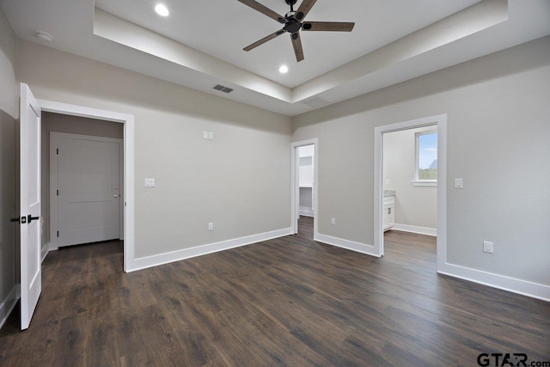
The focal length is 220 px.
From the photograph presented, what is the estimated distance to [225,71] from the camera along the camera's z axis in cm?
339

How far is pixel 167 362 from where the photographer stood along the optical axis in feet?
5.06

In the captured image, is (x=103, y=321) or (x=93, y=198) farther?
(x=93, y=198)

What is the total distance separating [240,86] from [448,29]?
2729 mm

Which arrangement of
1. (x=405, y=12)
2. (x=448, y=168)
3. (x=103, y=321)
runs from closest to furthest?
(x=103, y=321) → (x=405, y=12) → (x=448, y=168)

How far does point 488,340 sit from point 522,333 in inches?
14.0

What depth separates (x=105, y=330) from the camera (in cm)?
187

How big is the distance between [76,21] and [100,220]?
12.0ft

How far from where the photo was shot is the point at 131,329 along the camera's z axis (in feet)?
6.18

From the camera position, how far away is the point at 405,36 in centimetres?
277

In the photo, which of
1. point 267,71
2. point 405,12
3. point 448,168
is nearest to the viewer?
point 405,12

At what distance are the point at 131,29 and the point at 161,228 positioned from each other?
258 centimetres

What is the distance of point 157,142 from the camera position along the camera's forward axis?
3340 millimetres

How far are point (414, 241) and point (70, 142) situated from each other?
695 centimetres

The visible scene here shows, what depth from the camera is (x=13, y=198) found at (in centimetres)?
230

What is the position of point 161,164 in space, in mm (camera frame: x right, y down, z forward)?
(-1725, -286, 3361)

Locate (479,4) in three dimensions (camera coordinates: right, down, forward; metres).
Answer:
(2.09, -1.82, 2.26)

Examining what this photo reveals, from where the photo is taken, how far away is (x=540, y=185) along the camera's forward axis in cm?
238

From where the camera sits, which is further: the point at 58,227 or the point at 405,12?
the point at 58,227

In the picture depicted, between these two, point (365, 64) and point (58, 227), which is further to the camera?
point (58, 227)

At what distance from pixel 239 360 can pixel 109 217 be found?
4.48 metres

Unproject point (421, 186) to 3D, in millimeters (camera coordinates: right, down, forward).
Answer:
(3499, 82, 5297)

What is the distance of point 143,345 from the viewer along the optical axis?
5.56ft
